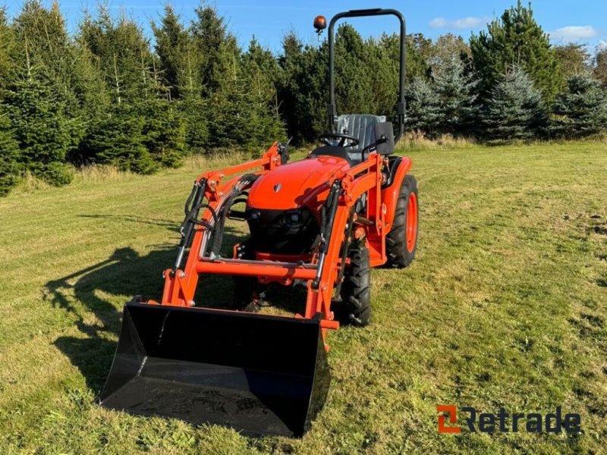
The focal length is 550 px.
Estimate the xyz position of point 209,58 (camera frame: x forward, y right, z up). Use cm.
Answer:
(2200, -381, 681)

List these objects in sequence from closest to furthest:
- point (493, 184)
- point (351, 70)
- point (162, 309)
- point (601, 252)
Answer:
point (162, 309) → point (601, 252) → point (493, 184) → point (351, 70)

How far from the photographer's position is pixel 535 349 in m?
3.47

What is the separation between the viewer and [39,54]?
15.9m

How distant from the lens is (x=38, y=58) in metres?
13.8

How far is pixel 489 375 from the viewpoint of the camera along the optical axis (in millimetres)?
3170

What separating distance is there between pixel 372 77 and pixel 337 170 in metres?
17.2

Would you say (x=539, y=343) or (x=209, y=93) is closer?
(x=539, y=343)

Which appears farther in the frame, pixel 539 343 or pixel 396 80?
pixel 396 80

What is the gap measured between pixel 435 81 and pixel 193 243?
62.8 ft

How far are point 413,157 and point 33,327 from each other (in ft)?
46.1

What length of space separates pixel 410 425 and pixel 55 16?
64.7 feet

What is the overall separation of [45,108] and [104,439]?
11404 millimetres

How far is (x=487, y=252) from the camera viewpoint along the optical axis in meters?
5.75

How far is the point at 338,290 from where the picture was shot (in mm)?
3439

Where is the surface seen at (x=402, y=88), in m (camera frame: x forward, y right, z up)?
(4.89, 0.89, 1.25)

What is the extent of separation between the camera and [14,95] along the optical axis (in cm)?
1211

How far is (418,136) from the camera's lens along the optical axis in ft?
64.6

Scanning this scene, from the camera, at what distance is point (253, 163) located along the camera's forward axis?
4500 millimetres

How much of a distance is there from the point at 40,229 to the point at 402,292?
19.6ft

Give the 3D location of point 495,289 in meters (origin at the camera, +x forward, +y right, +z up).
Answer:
(4.63, 1.63, -0.53)

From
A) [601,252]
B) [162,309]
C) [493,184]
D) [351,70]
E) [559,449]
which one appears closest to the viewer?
[559,449]
